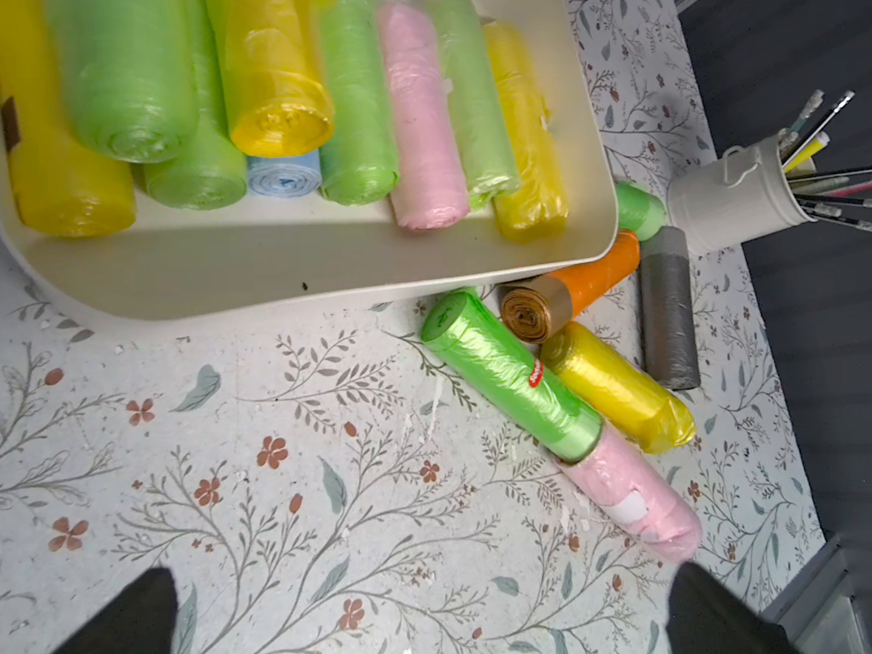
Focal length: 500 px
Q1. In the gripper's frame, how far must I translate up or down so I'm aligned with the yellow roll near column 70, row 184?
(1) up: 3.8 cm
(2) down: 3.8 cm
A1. 1

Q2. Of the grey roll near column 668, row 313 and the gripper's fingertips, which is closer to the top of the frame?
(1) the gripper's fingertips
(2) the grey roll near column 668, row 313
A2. 2

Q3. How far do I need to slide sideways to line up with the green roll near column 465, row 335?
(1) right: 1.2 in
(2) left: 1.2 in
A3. 1

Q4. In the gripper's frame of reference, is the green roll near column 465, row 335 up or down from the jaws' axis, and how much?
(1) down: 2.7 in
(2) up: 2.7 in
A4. 1

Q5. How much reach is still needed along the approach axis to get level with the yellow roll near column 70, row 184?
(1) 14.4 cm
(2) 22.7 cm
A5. 1

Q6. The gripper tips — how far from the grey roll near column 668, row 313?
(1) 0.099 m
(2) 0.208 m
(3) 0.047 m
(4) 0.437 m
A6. 4

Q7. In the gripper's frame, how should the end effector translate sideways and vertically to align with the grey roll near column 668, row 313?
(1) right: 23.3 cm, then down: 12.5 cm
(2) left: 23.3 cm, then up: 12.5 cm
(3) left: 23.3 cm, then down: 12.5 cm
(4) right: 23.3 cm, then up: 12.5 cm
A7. 1

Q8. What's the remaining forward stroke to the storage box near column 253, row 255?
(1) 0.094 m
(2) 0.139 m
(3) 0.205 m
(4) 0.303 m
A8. 3

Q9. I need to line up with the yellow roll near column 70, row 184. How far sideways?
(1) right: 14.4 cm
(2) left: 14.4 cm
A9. 2

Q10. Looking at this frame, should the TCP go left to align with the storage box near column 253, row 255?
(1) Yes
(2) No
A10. 1

